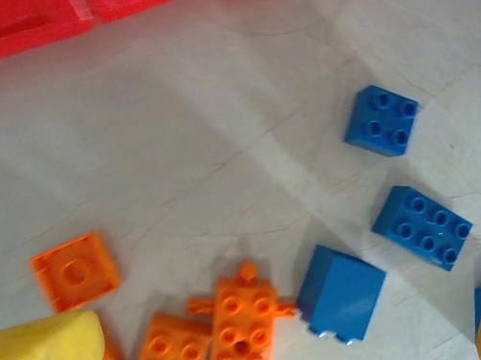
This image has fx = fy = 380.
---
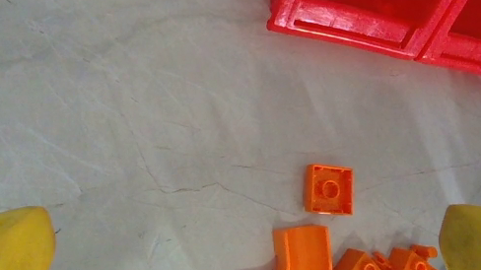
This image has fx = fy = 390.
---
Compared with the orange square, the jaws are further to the left in the image.
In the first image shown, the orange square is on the left.
